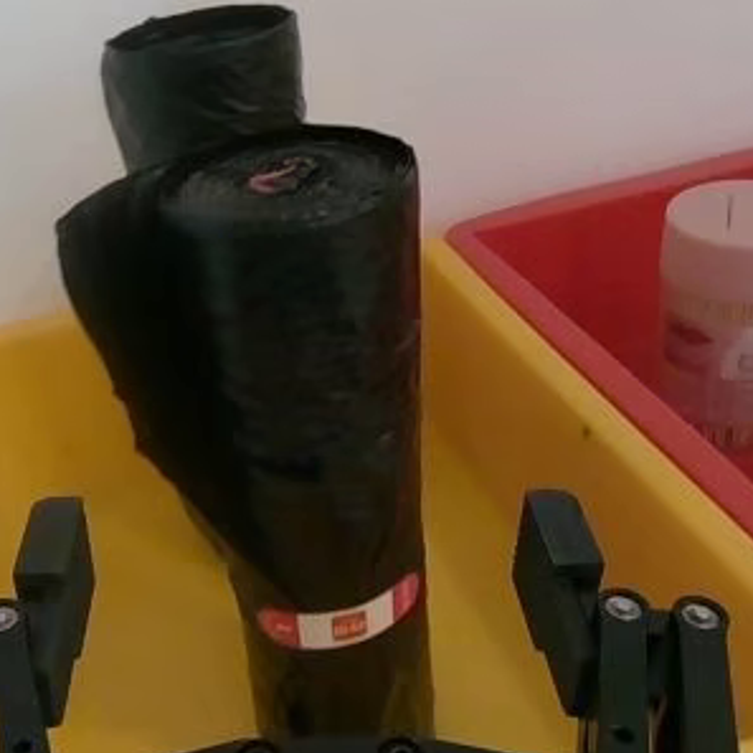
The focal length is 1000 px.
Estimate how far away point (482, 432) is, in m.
0.35
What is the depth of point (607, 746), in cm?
13.2
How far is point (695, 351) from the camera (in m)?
0.35
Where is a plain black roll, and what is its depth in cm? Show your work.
Location: (199, 79)
Opposite edges: (108, 103), (299, 55)
Size in the image = √((299 - 108)² + (103 - 55)²) = 197 px
Actual size ≈ 5.4 cm
Depth = focal length × actual size / size in the image = 1000 × 5.4 / 197 = 27.4 cm
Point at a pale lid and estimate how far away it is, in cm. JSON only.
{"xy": [744, 239], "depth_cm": 32.4}
